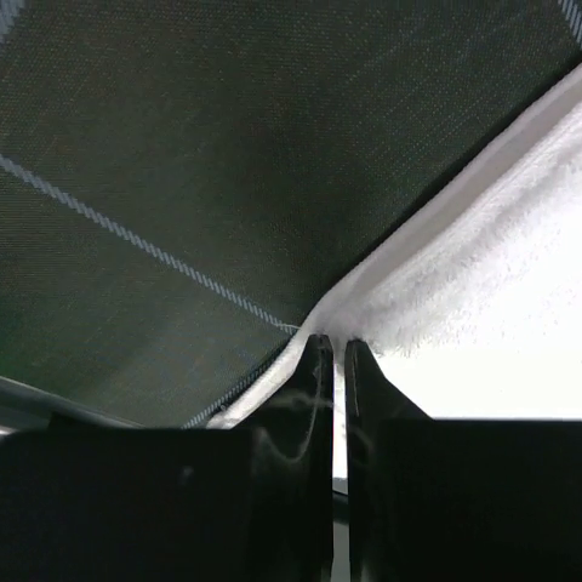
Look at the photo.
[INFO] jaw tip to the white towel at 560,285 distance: 0.074 metres
